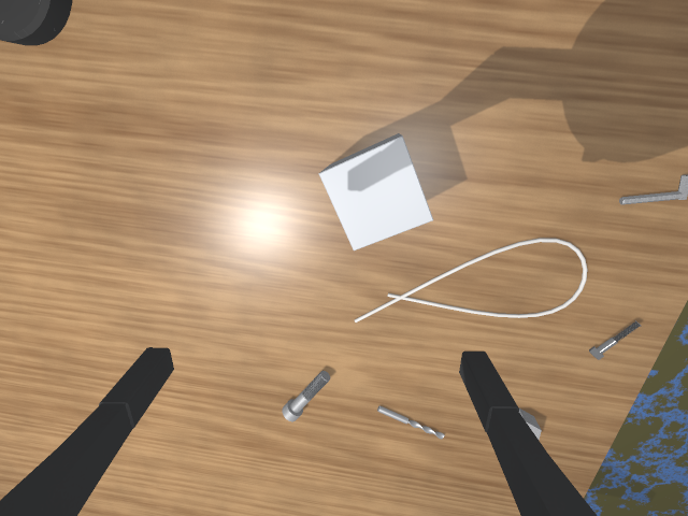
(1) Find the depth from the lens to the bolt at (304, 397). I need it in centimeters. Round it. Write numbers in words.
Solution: Thirty-four centimetres.
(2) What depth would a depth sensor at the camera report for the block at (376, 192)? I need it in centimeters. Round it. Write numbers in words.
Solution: Twenty-two centimetres.
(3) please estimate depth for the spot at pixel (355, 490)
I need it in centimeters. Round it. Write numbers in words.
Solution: Forty centimetres.
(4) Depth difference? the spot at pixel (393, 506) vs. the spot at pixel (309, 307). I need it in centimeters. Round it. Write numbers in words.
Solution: Eight centimetres.
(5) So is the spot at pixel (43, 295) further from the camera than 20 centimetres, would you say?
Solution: Yes.
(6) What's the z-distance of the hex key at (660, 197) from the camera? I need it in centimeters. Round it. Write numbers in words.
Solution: Twenty-five centimetres.
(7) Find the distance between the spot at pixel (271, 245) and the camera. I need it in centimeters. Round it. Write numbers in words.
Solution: Thirty centimetres.
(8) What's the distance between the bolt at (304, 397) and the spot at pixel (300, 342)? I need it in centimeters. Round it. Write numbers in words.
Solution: Five centimetres.
